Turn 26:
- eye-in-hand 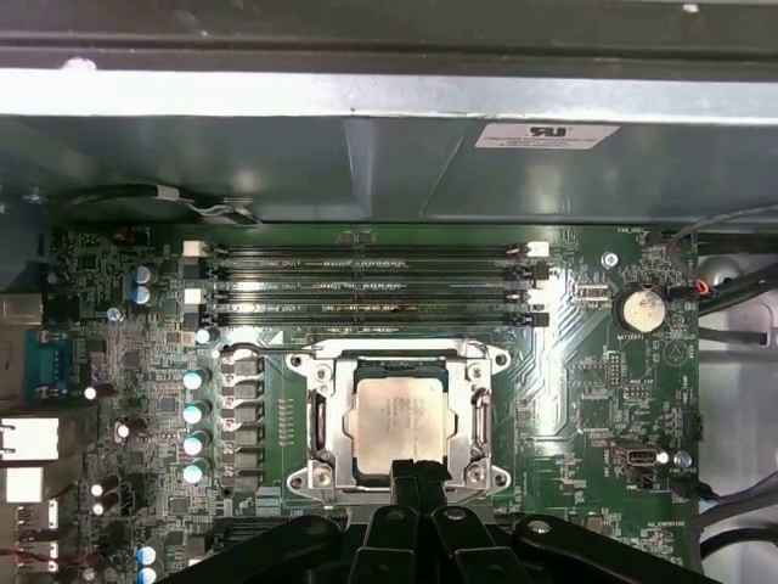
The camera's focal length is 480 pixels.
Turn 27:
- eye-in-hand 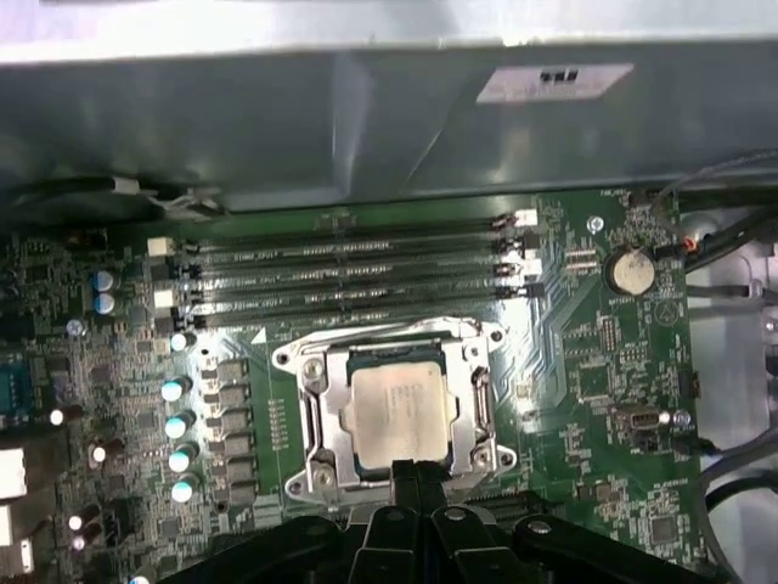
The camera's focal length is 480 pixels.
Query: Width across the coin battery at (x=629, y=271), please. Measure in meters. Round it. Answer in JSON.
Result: {"value_m": 0.02}
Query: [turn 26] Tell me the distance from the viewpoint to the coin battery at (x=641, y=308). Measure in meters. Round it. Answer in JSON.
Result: {"value_m": 0.22}
